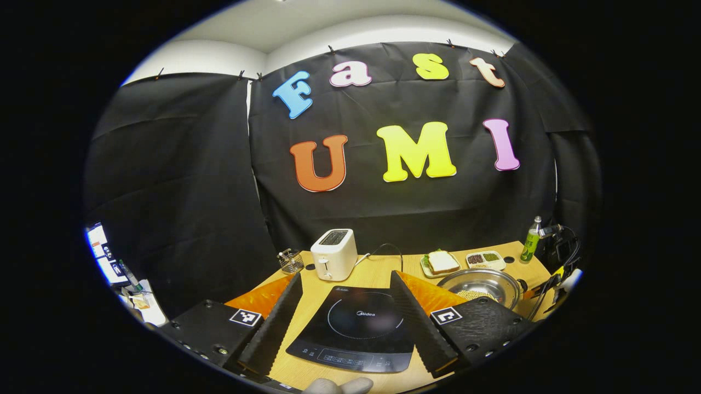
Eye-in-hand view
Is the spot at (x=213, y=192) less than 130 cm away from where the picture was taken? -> yes
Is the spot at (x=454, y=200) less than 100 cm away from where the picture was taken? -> yes
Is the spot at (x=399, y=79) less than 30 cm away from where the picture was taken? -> no
